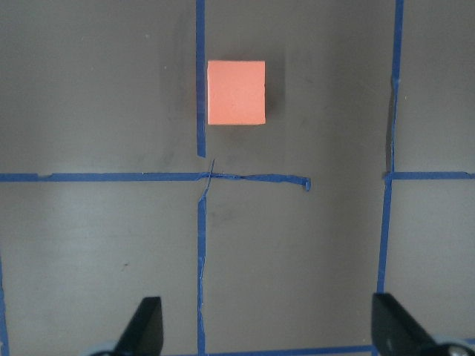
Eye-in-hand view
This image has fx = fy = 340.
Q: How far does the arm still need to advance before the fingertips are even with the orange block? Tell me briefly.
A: Close to 19.5 centimetres.
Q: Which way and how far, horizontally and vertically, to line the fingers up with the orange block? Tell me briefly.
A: Move 1.6 centimetres to the left and 13.5 centimetres up.
